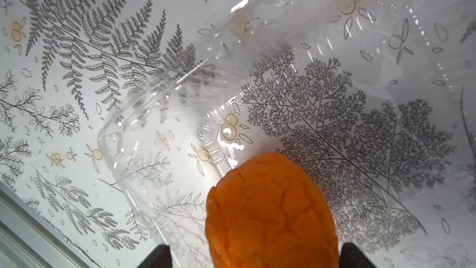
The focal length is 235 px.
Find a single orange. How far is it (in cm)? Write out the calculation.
Pixel: (271, 231)
Edge pixels: (214, 267), (330, 211)
Apparent size = √((330 - 214)² + (267 - 211)²) = 129 px
Actual size ≈ 5.3 cm
Distance from the camera = focal length · actual size / apparent size = 235 · 5.3 / 129 = 9.7 cm
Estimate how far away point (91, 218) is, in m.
0.191
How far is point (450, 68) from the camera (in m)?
0.121
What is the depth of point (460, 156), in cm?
12.6
